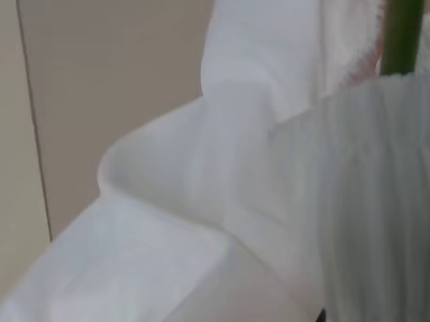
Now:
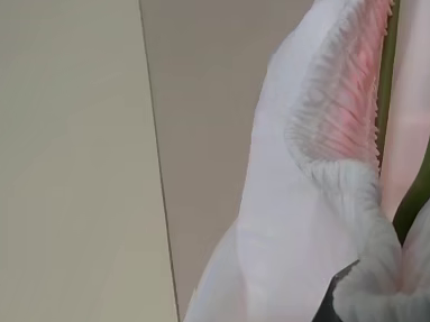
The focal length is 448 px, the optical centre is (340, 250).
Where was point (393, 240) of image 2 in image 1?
moved
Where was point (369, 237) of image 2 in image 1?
moved
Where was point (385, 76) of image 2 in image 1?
out of view
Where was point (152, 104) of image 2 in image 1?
out of view
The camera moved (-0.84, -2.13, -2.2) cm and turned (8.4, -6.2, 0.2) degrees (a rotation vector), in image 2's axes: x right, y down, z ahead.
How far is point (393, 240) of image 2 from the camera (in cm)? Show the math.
Match in image 1: it moved, so can't triangulate
Depth by eye ≈ 6.9 cm
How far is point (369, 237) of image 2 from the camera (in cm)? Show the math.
Match in image 1: it moved, so can't triangulate
Depth by eye ≈ 7.0 cm
